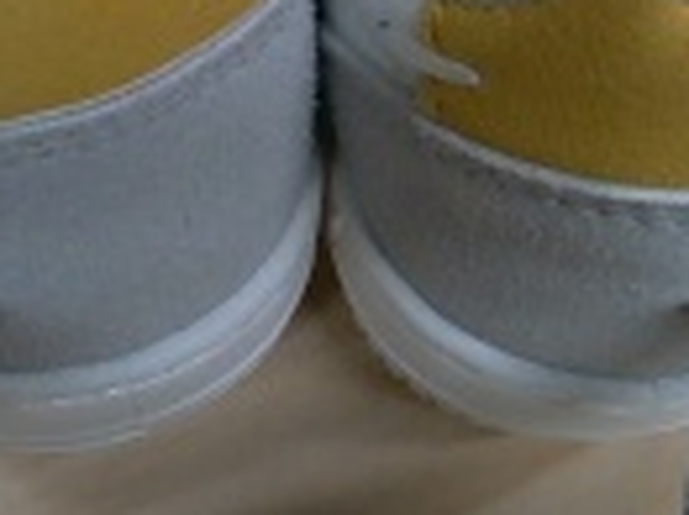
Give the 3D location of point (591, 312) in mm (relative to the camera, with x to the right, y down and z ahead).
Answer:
(21, 5, 101)

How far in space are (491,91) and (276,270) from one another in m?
0.026

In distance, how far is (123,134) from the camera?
8.9 centimetres

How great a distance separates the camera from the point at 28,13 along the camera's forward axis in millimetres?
71

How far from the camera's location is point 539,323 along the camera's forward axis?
11.5 centimetres

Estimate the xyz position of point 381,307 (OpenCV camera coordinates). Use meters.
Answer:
(0.003, 0.005, 0.120)

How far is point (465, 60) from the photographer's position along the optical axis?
9.3cm

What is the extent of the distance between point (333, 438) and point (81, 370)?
53mm

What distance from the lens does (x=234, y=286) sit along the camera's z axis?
102 mm

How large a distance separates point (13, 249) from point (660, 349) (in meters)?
0.057

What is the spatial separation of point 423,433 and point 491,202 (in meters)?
0.053

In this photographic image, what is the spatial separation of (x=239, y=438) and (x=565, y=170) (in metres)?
0.065

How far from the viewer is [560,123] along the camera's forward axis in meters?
0.095

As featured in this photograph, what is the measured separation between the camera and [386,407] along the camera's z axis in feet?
0.490

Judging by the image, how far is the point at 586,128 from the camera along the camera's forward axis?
95 millimetres

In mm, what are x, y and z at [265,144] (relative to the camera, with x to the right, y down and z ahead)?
(-7, -10, 102)

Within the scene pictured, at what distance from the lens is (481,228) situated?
0.107 metres
